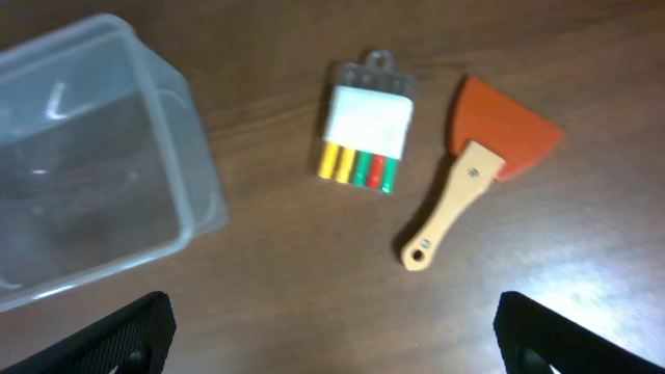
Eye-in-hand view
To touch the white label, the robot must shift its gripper thirty-five millimetres to the right, four millimetres up and two hundred thirty-one millimetres forward.
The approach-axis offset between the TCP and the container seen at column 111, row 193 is two hundred forty-seven millimetres.
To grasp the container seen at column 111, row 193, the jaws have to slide left.
